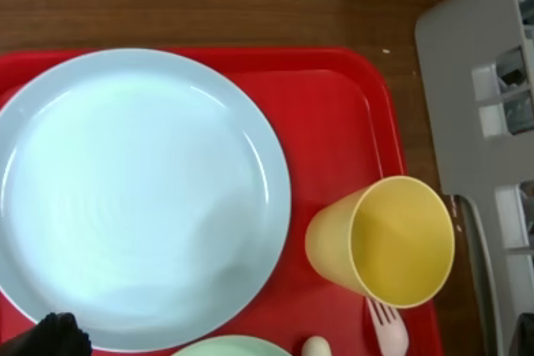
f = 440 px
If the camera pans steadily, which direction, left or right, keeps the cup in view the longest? right
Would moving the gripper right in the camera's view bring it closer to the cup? yes
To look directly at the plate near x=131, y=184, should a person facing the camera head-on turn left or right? right
